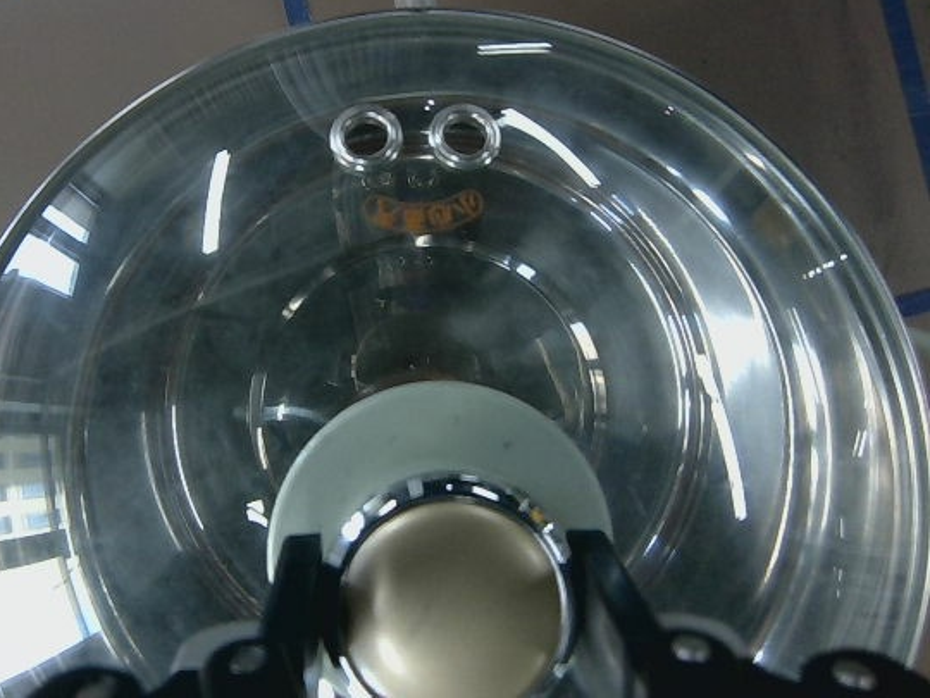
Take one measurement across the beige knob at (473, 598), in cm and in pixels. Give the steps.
Actual size ≈ 3.8 cm
Edge pixels: (345, 598), (560, 598)
Size in the image = 560 − 345 = 215 px
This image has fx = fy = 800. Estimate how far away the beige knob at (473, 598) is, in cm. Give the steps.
Depth = focal length × actual size ÷ size in the image = 800 × 3.8 ÷ 215 = 14.1 cm
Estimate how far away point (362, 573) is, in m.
0.14
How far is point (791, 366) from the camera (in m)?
0.20
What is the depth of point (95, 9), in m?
0.34
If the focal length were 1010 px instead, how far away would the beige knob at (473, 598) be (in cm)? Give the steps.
Depth = focal length × actual size ÷ size in the image = 1010 × 3.8 ÷ 215 = 17.9 cm
